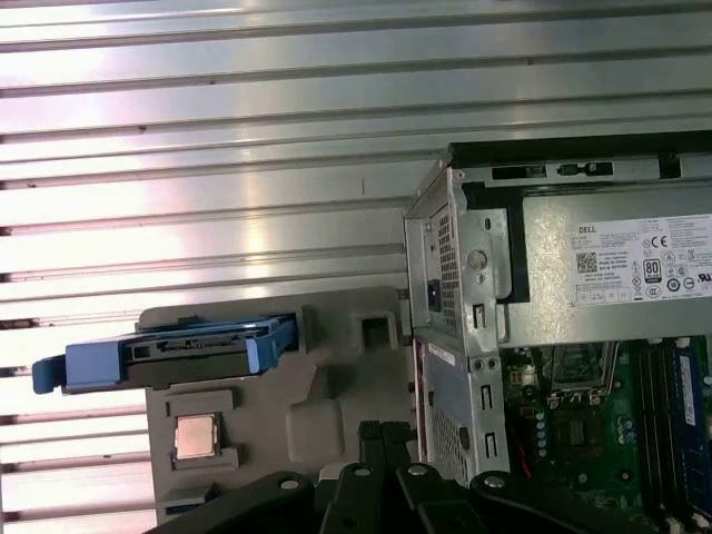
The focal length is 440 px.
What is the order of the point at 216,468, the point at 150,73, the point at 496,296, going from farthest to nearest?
the point at 150,73 > the point at 216,468 > the point at 496,296

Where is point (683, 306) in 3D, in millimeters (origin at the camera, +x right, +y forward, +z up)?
(169, 223, -18)

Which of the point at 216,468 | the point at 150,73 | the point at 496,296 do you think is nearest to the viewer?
the point at 496,296

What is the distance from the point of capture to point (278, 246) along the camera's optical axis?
14.97 inches

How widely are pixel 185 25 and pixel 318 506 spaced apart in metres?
0.418

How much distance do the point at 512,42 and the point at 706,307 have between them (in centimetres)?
28.3

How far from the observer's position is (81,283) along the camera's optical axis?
376mm

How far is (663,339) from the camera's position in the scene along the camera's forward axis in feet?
1.158

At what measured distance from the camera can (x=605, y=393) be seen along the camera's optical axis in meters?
0.358

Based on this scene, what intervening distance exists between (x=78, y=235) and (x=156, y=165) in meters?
0.090

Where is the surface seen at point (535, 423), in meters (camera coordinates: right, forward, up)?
(0.149, 0.358, -0.123)

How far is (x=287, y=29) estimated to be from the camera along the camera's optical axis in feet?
1.276

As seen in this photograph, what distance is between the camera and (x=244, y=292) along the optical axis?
0.378 m

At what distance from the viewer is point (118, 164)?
1.252ft

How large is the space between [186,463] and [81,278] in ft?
0.590

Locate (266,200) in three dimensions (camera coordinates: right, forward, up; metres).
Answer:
(-0.075, 0.382, 0.062)

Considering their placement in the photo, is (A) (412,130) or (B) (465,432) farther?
(A) (412,130)

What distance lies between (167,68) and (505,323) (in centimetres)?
35.6

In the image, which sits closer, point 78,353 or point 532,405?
point 78,353

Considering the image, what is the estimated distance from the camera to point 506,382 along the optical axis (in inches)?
14.08

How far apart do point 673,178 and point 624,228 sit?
3.2 centimetres

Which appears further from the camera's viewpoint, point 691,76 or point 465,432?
point 691,76

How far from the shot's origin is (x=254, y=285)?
0.378 meters
